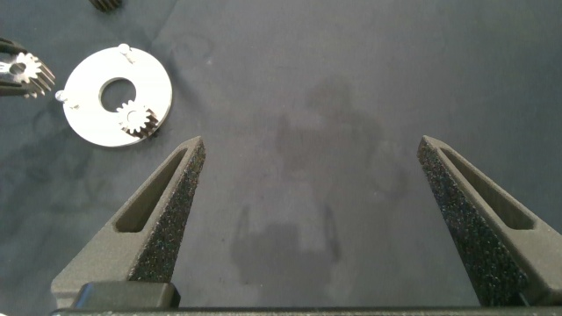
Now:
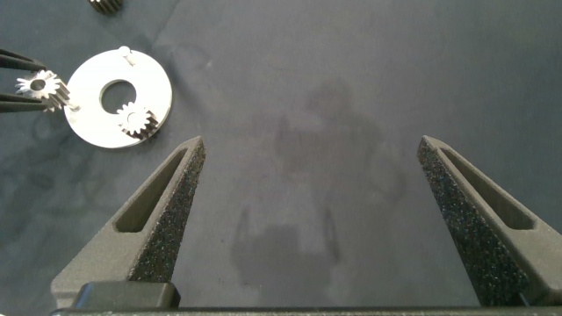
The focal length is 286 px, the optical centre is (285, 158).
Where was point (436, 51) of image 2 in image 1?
[439, 49]
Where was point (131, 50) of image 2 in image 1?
[130, 47]
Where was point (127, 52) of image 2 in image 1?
[127, 49]
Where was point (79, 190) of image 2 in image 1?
[79, 189]
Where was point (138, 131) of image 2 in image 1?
[138, 129]
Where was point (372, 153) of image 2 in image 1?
[374, 151]
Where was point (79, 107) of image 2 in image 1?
[78, 106]
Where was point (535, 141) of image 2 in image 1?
[537, 140]
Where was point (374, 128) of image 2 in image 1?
[375, 127]
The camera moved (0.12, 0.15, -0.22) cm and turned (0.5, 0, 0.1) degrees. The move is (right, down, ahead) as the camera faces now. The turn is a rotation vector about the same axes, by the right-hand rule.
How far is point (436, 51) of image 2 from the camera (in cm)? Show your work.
Same point in image 1: (439, 49)
Lens distortion: small
Corrected for the turn = (439, 49) rotated by (-0.5, 0, -0.1) degrees = (438, 52)
Parallax in x = 438 − 436 = 2 px, too small to triangulate
Depth ≈ 40.9 cm
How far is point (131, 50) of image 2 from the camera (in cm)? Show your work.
Same point in image 1: (130, 47)
Lens distortion: small
Corrected for the turn = (130, 47) rotated by (-0.5, 0, -0.1) degrees = (130, 50)
Parallax in x = 130 − 131 = -1 px, too small to triangulate
Depth ≈ 38.8 cm
